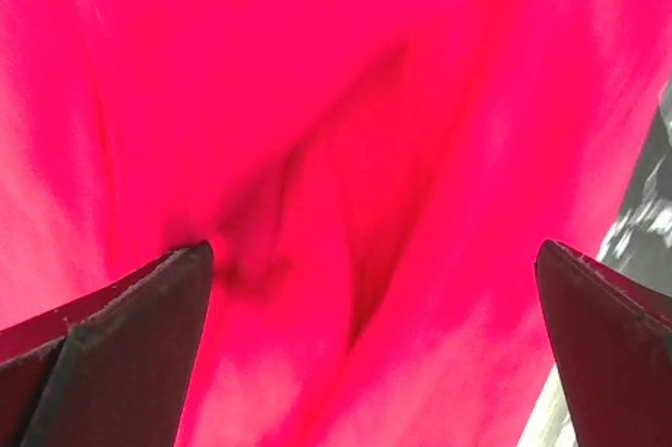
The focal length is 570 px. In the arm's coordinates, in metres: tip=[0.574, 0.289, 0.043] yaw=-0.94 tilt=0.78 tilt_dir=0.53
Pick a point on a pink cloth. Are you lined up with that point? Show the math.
Pink cloth: at (364, 57)
Where the gripper would land if it went straight down: (367, 246)
Offset right in the image: about 0.000 m
Offset up in the image: about 0.052 m
Image right, in the arm's axes = (cos(yaw), sin(yaw)) = (cos(-0.94), sin(-0.94)) = (0.590, -0.808)
Image up, in the arm's axes = (-sin(yaw), cos(yaw)) = (0.808, 0.590)
Move = offset right * image right + offset up * image up = 0.000 * (0.590, -0.808) + 0.052 * (0.808, 0.590) = (0.042, 0.031) m
New position = tip + move = (0.574, 0.289) + (0.042, 0.031) = (0.616, 0.320) m
Distance to move = sqrt(0.042^2 + 0.031^2) = 0.052 m
Lined up (within 0.02 m)? 0.052 >= 0.02, so no
